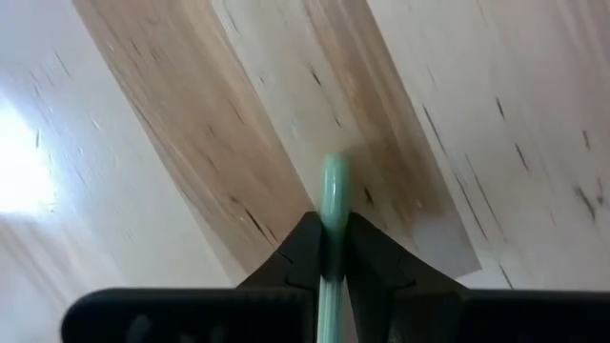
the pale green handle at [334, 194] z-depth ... 9.6 cm.
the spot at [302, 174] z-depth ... 9.8 cm.
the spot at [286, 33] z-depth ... 8.9 cm.
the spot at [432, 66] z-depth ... 8.6 cm.
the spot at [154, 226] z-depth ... 11.0 cm.
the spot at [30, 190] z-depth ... 11.3 cm.
